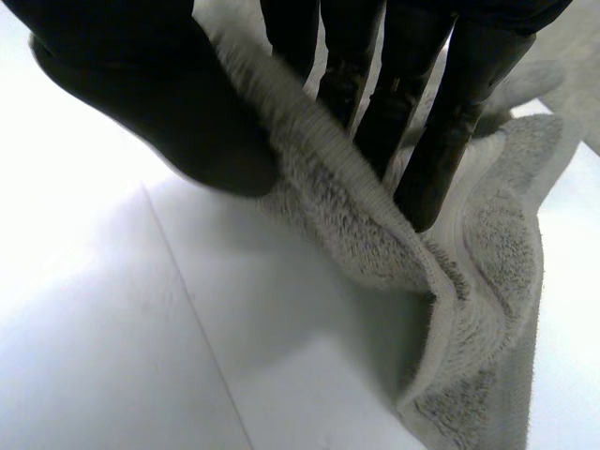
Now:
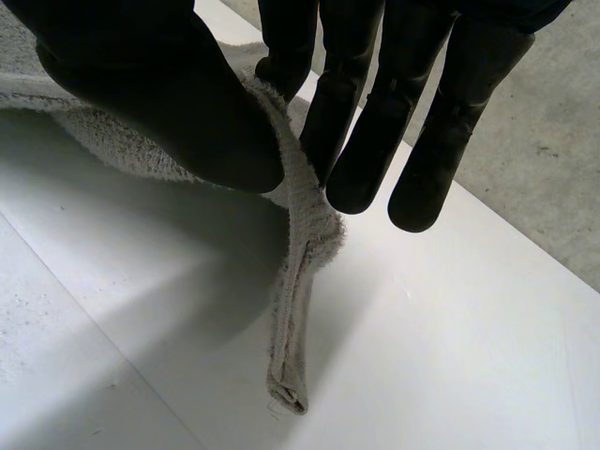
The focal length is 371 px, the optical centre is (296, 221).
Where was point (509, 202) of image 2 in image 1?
out of view
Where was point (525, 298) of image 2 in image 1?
out of view
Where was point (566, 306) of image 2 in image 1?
out of view
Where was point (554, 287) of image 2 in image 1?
out of view
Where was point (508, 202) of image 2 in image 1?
out of view
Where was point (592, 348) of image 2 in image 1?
out of view
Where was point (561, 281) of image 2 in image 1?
out of view
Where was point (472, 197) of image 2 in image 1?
out of view
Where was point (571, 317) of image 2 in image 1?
out of view
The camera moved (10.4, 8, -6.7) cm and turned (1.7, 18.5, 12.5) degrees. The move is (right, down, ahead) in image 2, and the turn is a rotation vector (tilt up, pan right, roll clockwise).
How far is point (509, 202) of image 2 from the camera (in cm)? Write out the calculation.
Match in image 1: out of view, so can't triangulate
Depth by eye ~ 55.1 cm
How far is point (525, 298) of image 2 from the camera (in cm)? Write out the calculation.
Match in image 1: out of view, so can't triangulate
Depth by eye ~ 37.4 cm
